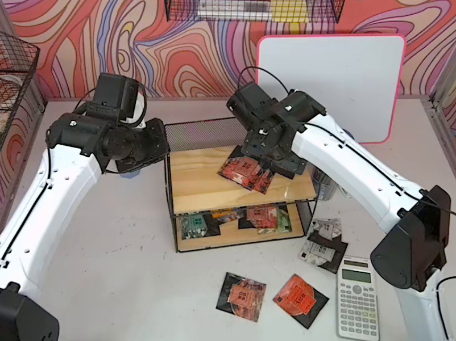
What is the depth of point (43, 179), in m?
0.491
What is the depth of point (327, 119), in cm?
60.3
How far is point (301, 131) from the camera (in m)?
0.590
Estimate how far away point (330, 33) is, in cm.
110.2
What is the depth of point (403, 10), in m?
1.045
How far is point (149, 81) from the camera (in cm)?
121.5
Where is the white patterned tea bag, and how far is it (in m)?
(324, 245), 0.922 m
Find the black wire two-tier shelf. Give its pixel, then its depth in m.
(209, 207), 0.822 m
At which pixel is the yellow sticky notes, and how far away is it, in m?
(282, 5), 0.924 m
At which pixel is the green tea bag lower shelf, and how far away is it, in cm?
(194, 225), 94.6 cm
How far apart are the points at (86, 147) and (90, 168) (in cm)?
2.7
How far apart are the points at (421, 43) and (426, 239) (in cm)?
73.8
